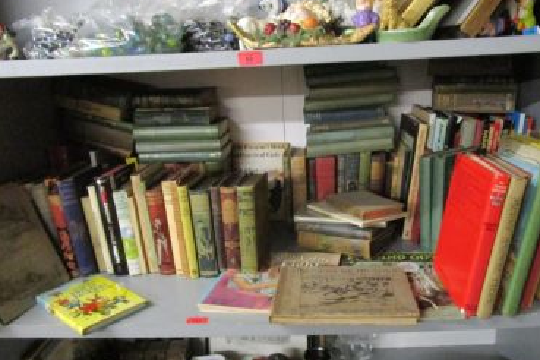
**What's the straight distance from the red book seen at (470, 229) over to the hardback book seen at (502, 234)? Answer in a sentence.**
Measured in 3D, the distance from the red book seen at (470, 229) to the hardback book seen at (502, 234) is 5.3 centimeters.

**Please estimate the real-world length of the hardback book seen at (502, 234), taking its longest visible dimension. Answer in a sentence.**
The real-world length of the hardback book seen at (502, 234) comes to approximately 23.7 centimeters.

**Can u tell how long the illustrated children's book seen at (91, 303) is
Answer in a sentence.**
The true length of the illustrated children's book seen at (91, 303), not its pixel size, is 18.9 centimeters.

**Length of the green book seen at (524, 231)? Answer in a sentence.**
The overall length of the green book seen at (524, 231) works out to 24.0 centimeters.

